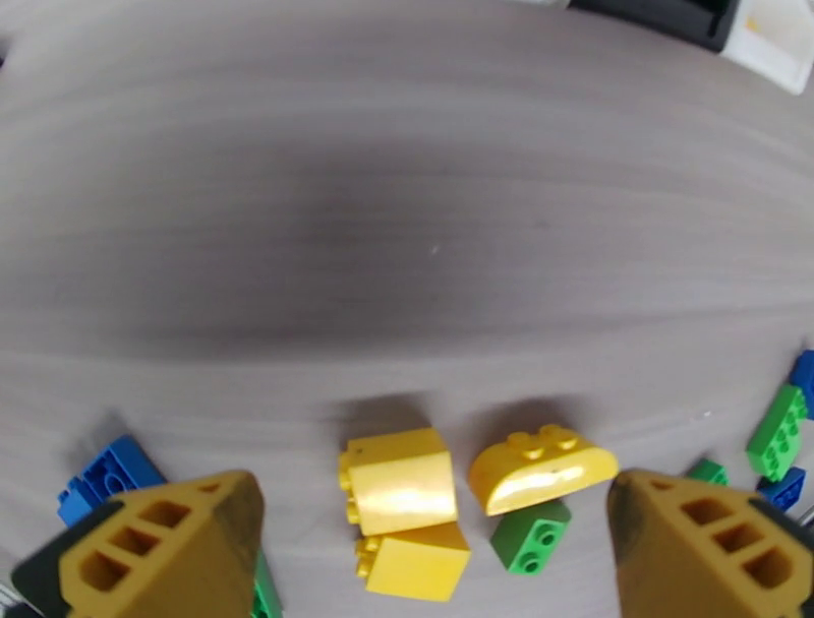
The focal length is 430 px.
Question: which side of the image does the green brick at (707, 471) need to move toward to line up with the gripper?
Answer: left

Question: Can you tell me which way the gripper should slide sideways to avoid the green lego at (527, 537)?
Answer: left

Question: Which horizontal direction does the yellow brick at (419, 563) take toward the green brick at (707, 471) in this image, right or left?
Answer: right

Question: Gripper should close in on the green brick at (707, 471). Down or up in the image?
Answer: down

